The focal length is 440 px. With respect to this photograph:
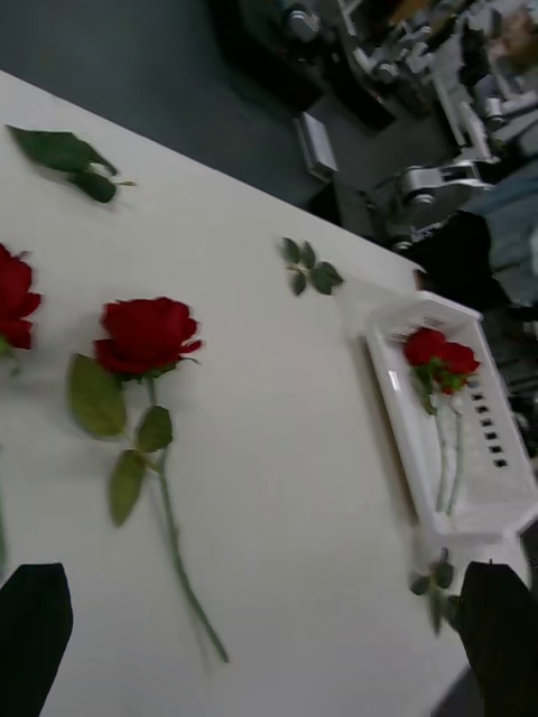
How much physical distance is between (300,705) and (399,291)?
73.5 cm

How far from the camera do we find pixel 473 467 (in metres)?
0.810

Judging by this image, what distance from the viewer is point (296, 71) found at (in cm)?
245.5

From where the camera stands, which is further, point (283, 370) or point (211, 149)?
point (211, 149)

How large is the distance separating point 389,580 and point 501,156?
7.057 feet

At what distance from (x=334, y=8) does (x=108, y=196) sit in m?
4.891

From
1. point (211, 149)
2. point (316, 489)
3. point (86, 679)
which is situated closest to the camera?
point (86, 679)

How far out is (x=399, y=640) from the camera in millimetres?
533

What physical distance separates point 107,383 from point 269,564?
240 millimetres

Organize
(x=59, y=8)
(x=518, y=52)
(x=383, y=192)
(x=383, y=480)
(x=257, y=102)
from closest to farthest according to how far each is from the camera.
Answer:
(x=383, y=480) → (x=59, y=8) → (x=257, y=102) → (x=383, y=192) → (x=518, y=52)

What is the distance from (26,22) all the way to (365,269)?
59.17 inches

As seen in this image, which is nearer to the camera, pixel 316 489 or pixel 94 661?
pixel 94 661

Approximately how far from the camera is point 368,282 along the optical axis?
82.5 centimetres

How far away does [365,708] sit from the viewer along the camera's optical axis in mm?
457

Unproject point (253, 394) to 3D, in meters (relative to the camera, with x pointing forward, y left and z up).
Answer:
(0.502, 0.014, -0.041)

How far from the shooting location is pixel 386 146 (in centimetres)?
381.9

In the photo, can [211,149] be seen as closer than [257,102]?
Yes

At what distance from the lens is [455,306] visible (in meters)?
0.755

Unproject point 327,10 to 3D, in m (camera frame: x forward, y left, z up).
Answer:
(3.894, -0.549, 3.127)

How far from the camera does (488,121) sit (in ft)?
6.562

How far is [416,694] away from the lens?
1.707 ft

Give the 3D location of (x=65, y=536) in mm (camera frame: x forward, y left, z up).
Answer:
(314, 145, -128)

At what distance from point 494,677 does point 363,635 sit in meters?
0.480
